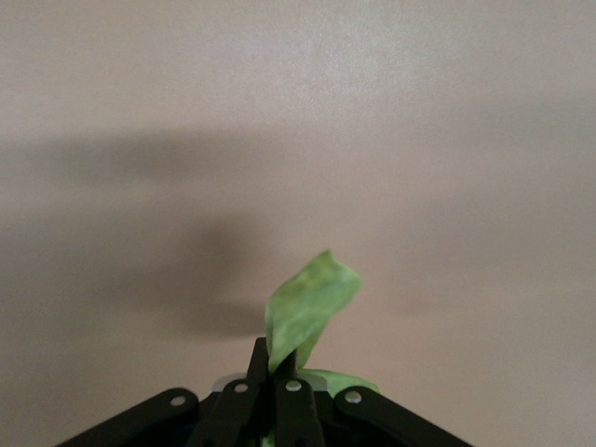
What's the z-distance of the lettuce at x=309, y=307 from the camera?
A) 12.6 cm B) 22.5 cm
A
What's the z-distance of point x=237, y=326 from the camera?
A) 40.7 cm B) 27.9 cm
B
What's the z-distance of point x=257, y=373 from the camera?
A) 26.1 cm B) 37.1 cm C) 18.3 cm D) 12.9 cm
D
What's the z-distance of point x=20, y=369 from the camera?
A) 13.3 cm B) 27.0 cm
B
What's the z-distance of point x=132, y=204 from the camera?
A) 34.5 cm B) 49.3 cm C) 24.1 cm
C
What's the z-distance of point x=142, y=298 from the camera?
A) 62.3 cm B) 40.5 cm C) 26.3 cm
C
